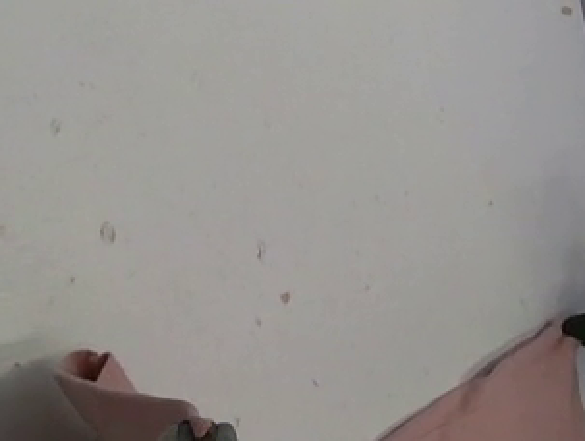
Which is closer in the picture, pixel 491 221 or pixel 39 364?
pixel 39 364

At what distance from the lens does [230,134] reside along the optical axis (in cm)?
37.1

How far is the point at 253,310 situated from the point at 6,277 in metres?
0.128

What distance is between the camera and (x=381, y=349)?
0.433 m

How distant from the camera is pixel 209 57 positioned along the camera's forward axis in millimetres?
369

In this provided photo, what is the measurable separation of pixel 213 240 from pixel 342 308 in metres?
0.099

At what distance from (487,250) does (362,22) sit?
0.619ft

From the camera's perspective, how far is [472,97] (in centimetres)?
57.4

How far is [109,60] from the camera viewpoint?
322mm

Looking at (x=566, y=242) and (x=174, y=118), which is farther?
(x=566, y=242)

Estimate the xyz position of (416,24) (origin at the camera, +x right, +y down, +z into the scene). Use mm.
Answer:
(82, -130, 528)

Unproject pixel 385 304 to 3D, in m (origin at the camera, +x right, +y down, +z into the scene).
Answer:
(0.054, 0.050, 0.442)

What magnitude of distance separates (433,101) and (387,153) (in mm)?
79

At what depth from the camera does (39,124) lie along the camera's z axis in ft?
0.949

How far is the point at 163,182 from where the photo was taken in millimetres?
332

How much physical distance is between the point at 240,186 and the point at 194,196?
32 millimetres

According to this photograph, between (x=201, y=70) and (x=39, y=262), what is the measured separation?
0.132 meters

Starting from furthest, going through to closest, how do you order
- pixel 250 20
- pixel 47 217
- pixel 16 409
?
pixel 250 20 → pixel 47 217 → pixel 16 409

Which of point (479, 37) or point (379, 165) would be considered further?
point (479, 37)

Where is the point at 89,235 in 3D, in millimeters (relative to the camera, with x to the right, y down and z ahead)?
(-81, 6, 297)

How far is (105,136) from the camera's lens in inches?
12.29

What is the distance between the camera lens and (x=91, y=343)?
28.8 cm

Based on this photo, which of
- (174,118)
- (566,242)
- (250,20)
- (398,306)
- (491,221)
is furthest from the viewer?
(566,242)
